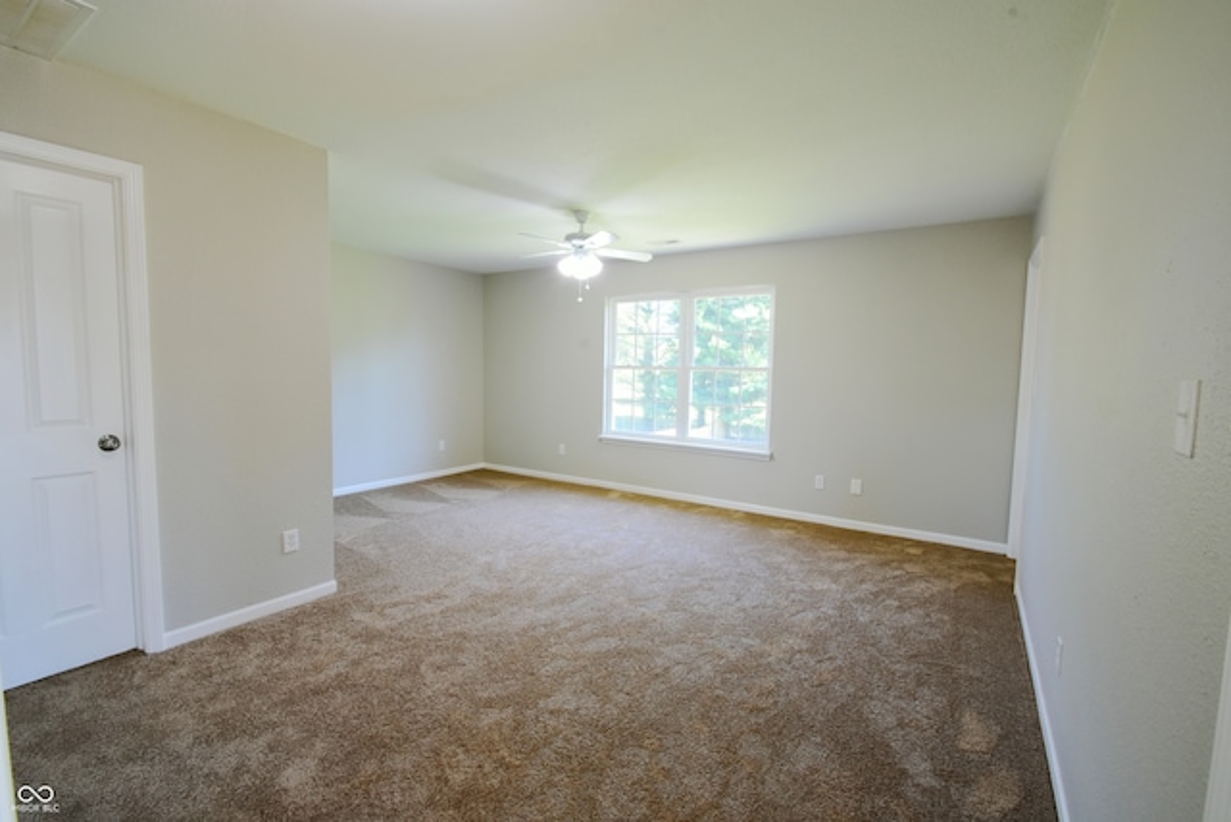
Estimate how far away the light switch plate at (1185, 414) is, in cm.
98.9
